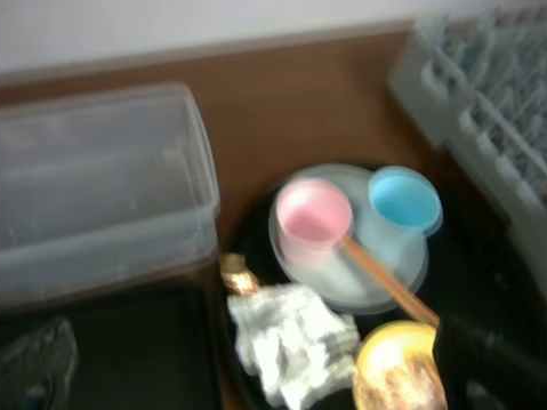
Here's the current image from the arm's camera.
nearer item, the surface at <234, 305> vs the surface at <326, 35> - The surface at <234, 305>.
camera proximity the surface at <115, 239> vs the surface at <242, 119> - The surface at <115, 239>.
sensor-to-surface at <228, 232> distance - 46.3 cm.
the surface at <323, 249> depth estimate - 38.5 cm.
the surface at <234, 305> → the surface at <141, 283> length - 11.3 cm.
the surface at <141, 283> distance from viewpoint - 41.4 cm.
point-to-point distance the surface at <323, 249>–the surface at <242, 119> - 27.3 cm.
